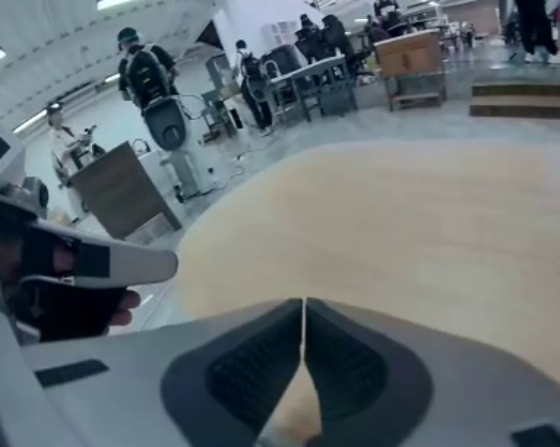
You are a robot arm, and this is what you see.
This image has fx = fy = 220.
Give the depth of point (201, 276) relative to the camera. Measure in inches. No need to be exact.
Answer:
The z-distance from the camera to point (201, 276) is 13 in.
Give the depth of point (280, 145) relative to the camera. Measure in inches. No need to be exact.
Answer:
The z-distance from the camera to point (280, 145) is 97 in.
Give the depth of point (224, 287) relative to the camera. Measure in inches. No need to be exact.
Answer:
The z-distance from the camera to point (224, 287) is 12 in.
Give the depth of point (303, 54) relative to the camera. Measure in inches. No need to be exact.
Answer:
The z-distance from the camera to point (303, 54) is 119 in.
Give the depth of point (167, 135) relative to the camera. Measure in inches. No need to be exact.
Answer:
The z-distance from the camera to point (167, 135) is 68 in.
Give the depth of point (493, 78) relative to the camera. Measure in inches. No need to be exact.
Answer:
The z-distance from the camera to point (493, 78) is 47 in.
